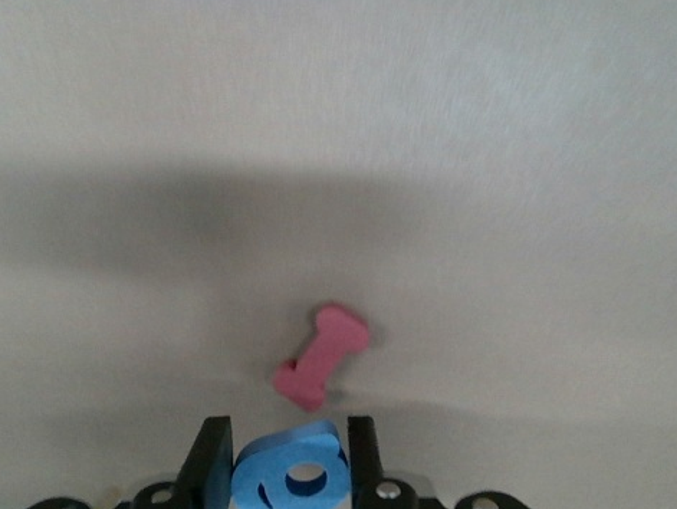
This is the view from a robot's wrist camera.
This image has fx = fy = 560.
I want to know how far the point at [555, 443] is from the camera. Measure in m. 0.171m
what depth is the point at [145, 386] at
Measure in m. 0.168m
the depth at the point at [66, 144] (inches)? 6.1in
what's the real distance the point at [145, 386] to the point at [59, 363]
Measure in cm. 2.7cm
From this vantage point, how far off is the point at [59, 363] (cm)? 16.7cm
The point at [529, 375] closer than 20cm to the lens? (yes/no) yes
